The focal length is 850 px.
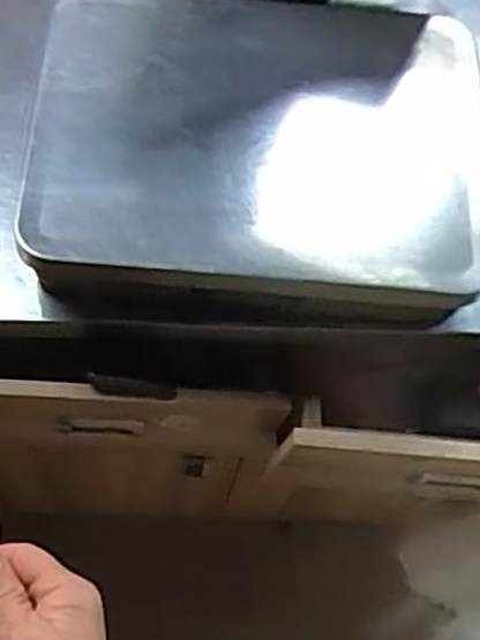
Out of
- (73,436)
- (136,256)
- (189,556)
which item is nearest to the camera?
(136,256)

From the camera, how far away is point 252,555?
4.895ft

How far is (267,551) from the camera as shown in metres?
1.50

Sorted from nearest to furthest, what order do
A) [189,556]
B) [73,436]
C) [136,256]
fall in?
[136,256] → [73,436] → [189,556]

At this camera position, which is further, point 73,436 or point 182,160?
point 73,436

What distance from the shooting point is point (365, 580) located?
151.8 cm

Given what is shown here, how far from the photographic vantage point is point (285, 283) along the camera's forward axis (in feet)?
2.27

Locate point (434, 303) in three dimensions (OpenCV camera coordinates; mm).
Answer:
(153, -11, 710)

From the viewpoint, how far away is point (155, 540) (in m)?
1.47

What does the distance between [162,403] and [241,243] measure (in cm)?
17.7

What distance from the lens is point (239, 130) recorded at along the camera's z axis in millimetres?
757

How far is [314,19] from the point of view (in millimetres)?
838

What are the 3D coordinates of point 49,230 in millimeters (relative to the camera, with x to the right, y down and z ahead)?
(-154, -72, 681)

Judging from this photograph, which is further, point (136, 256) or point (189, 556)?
point (189, 556)

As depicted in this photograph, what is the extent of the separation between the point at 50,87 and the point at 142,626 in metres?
0.97

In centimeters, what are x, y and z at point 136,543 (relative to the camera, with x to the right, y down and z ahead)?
(-18.0, 39.1, 145.3)

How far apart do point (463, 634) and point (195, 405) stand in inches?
36.88

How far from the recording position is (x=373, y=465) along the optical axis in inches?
31.96

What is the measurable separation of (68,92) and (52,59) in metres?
0.04

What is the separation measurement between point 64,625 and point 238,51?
57.0 centimetres

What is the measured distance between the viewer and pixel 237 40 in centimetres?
81.6

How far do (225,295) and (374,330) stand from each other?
0.14 m
